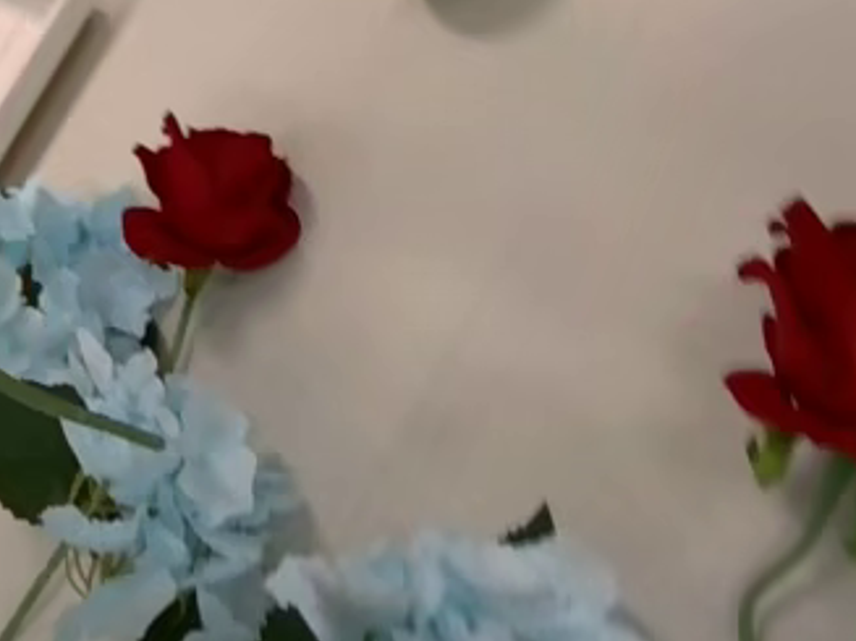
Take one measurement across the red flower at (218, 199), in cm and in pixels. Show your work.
Physical span ≈ 7.4 cm
Opposite edges: (151, 186), (297, 215)
Span in pixels = √((297 − 151)² + (215 − 186)²) = 149 px
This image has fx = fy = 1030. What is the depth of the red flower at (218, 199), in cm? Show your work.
Distance from the camera = focal length × physical span ÷ span in pixels = 1030 × 7.4 ÷ 149 = 51.2 cm
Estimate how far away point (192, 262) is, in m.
0.50
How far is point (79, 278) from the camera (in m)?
0.56
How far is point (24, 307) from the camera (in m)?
0.54
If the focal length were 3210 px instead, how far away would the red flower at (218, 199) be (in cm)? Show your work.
Distance from the camera = focal length × physical span ÷ span in pixels = 3210 × 7.4 ÷ 149 = 159.4 cm
